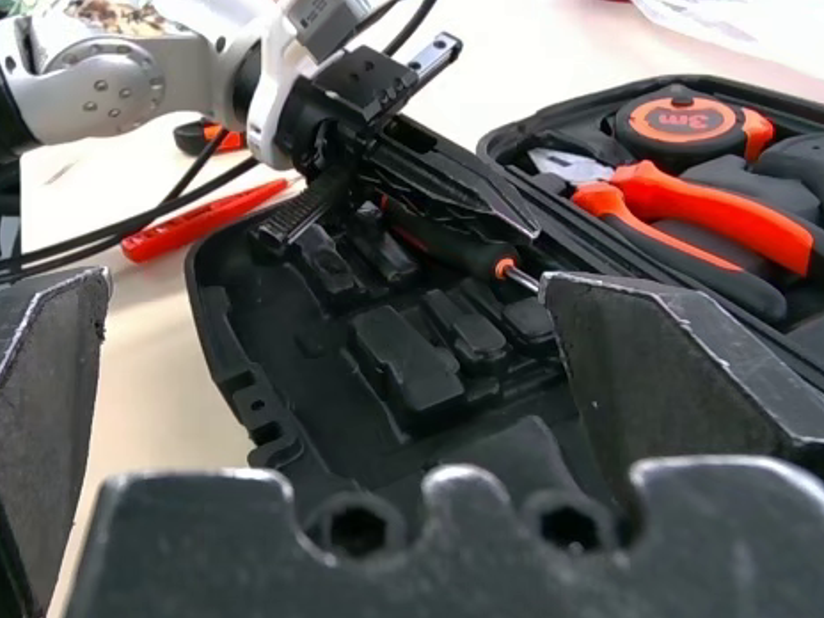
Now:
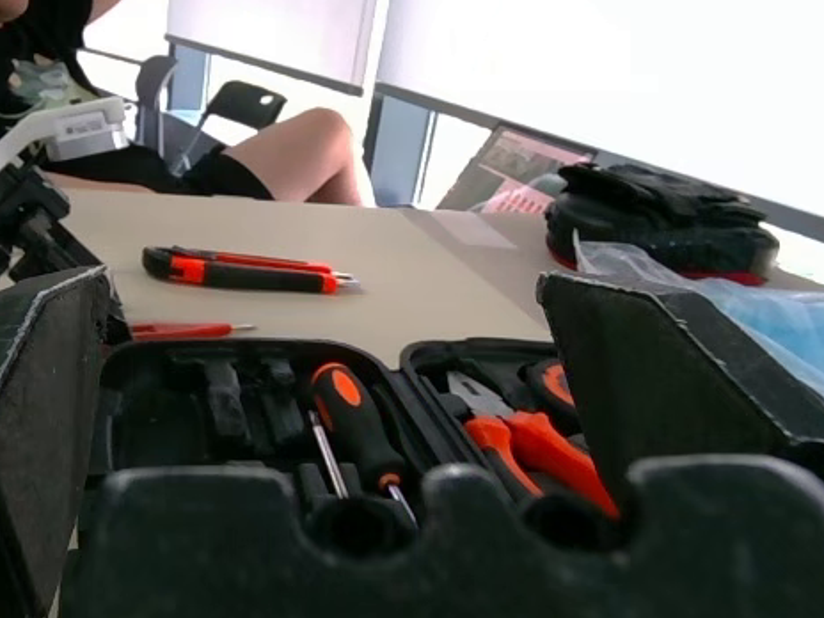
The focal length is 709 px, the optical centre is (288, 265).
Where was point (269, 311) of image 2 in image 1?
hidden
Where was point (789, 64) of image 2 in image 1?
out of view
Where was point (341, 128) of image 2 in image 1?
out of view
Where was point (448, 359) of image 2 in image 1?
[524, 139]
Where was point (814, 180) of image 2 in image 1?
out of view
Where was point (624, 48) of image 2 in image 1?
out of view
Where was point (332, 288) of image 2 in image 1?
hidden
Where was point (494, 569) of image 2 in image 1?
on the gripper
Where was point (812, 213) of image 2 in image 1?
out of view
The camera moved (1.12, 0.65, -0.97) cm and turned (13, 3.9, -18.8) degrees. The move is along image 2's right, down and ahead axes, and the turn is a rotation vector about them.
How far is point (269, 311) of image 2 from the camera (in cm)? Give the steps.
In image 1: hidden, so can't triangulate
Depth by eye ≈ 46.3 cm
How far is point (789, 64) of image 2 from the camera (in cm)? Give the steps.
In image 1: out of view, so can't triangulate
Depth by eye ≈ 87.6 cm
